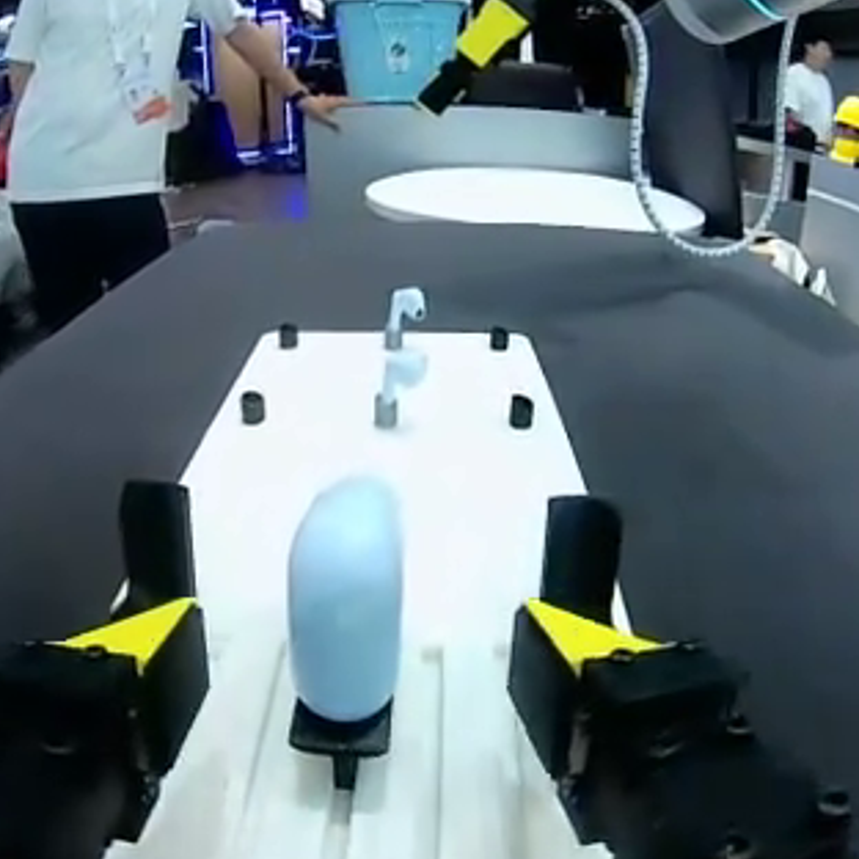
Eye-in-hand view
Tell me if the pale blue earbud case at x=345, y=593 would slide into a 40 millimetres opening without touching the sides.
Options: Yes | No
Yes
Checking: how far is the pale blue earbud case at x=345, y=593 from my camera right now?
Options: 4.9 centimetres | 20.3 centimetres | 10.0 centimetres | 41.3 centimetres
10.0 centimetres
